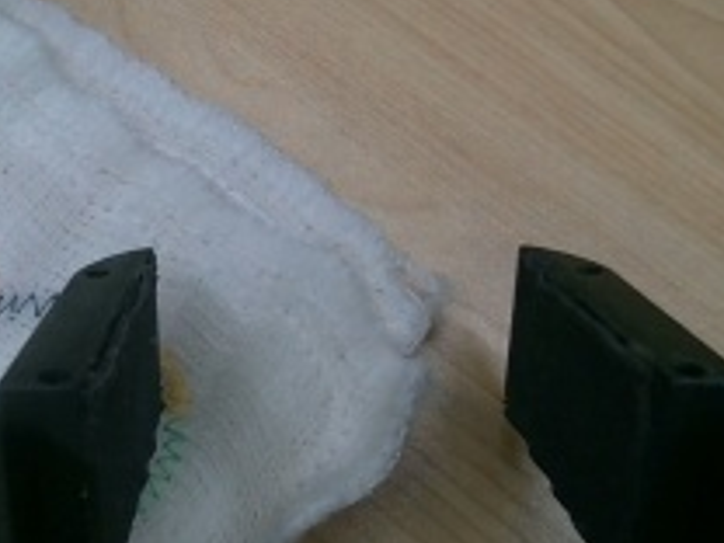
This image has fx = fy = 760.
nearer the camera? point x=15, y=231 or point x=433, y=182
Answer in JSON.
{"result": "point x=15, y=231"}
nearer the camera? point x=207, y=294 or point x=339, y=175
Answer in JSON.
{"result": "point x=207, y=294"}
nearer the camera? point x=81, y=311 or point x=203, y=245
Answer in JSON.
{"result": "point x=81, y=311"}
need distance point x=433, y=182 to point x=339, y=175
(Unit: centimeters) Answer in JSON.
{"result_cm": 1.6}
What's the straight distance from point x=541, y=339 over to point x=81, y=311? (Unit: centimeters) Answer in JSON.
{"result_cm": 5.0}
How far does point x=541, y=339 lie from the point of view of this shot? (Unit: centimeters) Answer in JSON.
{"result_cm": 8.7}
